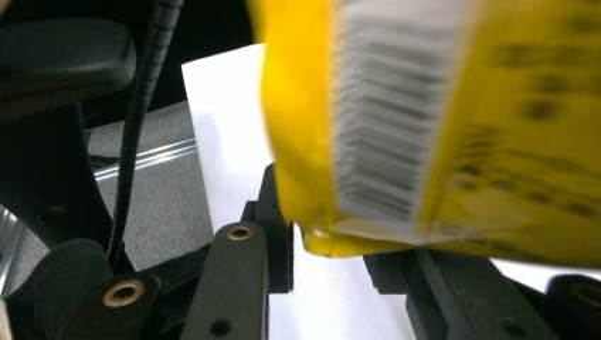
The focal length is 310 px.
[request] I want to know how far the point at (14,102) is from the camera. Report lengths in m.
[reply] Roughly 0.168 m.
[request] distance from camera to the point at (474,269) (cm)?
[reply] It's roughly 6.0 cm from the lens.
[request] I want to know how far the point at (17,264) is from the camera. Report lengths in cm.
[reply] Somewhere near 100.7 cm.
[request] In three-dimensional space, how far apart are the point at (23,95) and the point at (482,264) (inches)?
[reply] Just about 8.8 in.
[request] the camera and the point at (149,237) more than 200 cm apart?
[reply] no
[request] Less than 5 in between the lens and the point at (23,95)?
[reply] no
